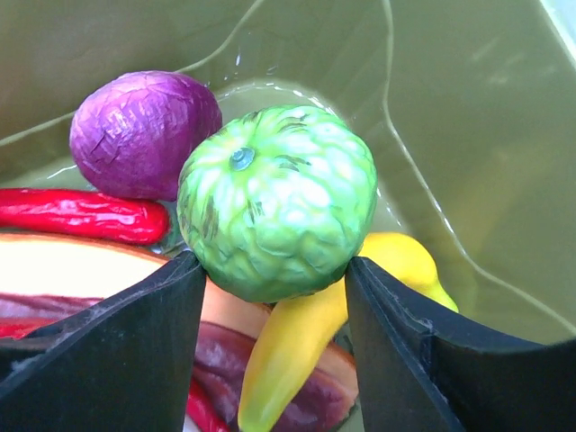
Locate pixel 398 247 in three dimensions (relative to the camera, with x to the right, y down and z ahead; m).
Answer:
(0.065, 0.018, 0.230)

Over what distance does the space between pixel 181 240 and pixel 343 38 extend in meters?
0.146

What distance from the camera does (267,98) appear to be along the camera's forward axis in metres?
0.262

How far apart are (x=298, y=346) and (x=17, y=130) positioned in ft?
0.551

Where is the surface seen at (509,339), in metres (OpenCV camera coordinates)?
(0.040, 0.022, 0.070)

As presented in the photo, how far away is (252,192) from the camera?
12.4 cm

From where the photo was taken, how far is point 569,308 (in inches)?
7.24

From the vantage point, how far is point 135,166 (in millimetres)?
175

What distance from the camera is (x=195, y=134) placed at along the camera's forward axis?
0.607 feet

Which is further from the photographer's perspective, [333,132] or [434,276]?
[434,276]

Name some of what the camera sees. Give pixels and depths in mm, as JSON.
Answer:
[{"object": "tub", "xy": [488, 135], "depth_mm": 182}, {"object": "purple cabbage", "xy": [141, 130], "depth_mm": 169}, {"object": "red chilli", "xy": [38, 211], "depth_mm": 194}, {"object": "bumpy green fruit", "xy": [276, 198], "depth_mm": 121}, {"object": "yellow pepper", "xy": [308, 342], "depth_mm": 168}]

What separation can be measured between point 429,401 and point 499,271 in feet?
0.578

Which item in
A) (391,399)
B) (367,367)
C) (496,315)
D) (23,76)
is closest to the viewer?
(391,399)

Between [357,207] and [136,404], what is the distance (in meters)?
0.086

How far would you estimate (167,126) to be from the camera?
0.173 meters

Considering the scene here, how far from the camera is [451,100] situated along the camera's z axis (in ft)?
0.624

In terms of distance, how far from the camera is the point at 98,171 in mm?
178

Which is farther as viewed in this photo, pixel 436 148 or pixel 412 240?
pixel 412 240
